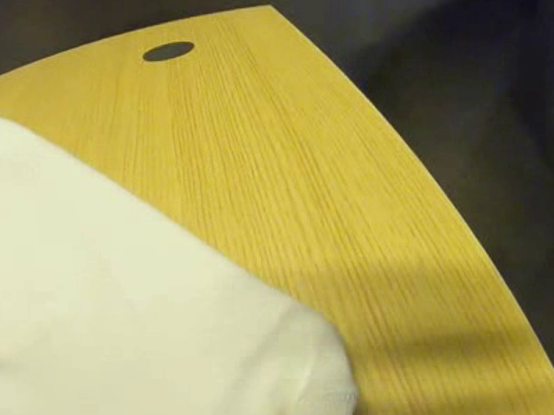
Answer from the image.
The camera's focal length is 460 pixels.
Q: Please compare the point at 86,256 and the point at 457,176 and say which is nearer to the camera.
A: point at 86,256
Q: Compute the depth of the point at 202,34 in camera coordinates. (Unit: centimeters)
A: 48.4
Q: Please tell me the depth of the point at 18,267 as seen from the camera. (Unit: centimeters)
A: 20.9
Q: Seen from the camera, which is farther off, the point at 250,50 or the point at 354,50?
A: point at 354,50
